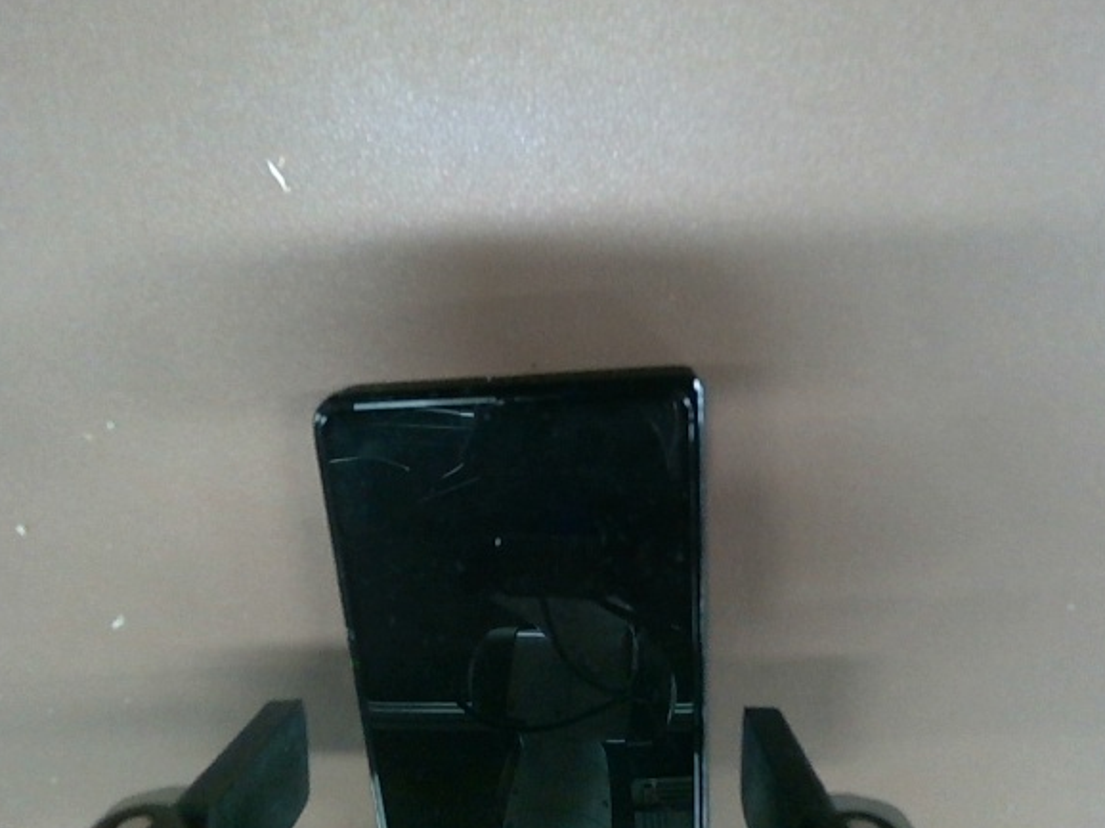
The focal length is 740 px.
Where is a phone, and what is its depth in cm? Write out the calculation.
Position in the image: (519, 517)
Opposite edges: (350, 642), (702, 639)
Span in pixels = sqrt((702 - 350)^2 + (642 - 639)^2) = 352 px
True span: about 6.8 cm
Distance = focal length * true span / span in pixels = 740 * 6.8 / 352 = 14.3 cm
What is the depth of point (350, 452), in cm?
13.2
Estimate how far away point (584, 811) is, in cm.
15.0
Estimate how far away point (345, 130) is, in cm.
12.8
